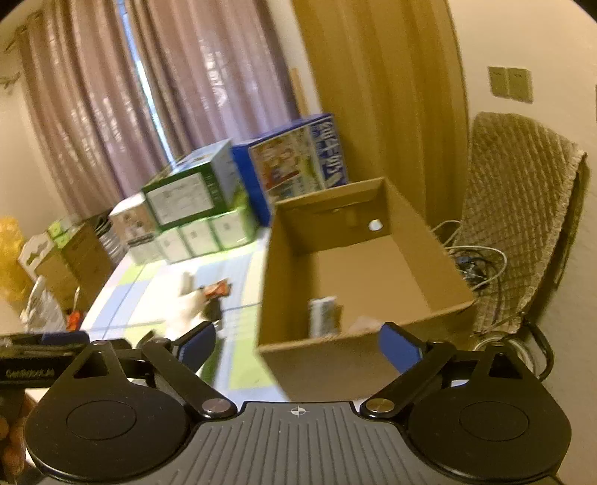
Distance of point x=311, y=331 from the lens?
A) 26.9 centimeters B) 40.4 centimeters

B

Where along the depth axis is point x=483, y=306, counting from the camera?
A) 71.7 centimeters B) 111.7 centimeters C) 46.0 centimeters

A

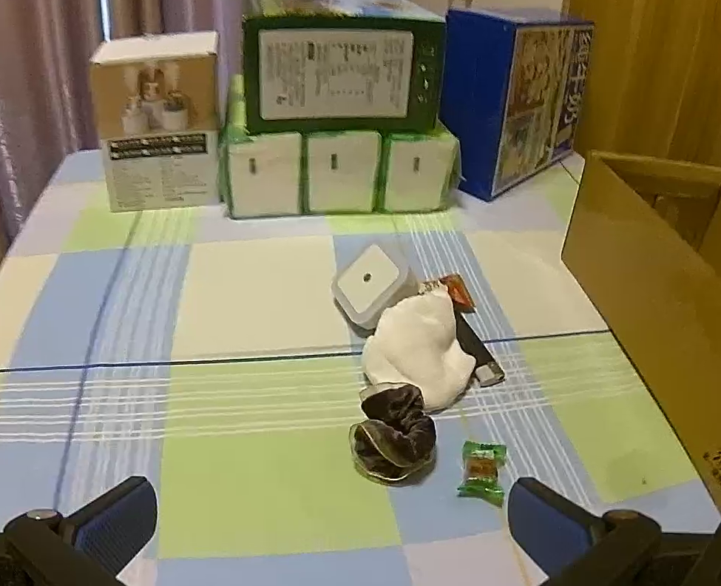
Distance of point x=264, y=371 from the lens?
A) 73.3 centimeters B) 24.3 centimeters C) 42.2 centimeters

C

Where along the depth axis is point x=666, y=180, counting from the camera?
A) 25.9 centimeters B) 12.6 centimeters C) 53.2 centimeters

C

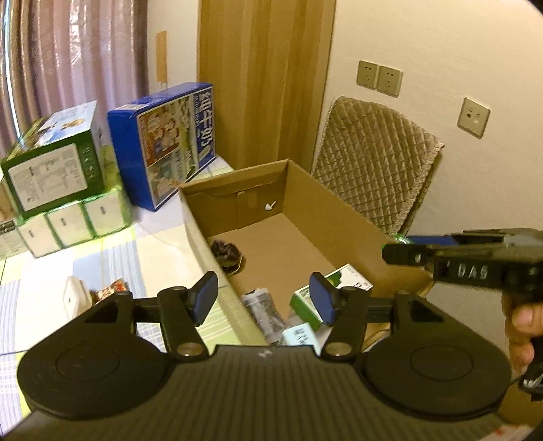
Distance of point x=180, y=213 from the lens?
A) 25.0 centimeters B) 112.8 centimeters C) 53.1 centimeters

C

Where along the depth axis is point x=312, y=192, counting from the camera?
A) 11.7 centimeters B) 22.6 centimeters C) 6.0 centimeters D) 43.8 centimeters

D

